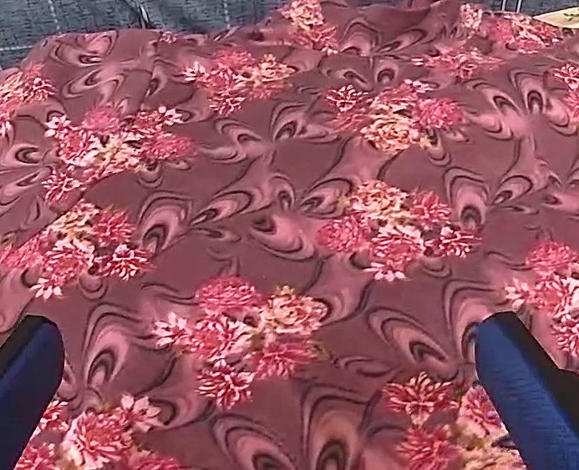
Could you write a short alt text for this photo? Maroon fabric with pink and cream flowers and dark swirls is spread out in front of two blue gripper fingers.
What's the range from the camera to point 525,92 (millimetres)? 304 mm
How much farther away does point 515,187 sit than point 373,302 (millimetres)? 36 mm
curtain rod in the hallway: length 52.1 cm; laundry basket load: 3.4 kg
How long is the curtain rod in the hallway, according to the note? The note gives the hallway curtain rod's length as 52.1 cm.
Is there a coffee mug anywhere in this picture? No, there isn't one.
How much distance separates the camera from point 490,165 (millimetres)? 279 mm
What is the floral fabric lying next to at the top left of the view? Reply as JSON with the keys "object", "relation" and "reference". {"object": "floral fabric", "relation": "next to", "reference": "dark blue-grey textured material"}
